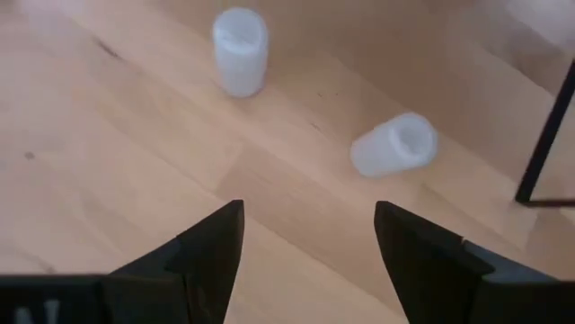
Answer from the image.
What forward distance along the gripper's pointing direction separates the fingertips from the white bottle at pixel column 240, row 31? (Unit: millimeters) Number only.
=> 82
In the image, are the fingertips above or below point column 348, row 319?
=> above
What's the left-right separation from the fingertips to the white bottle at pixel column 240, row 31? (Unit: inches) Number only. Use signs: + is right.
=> -1.4
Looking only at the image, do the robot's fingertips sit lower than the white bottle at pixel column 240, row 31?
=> yes
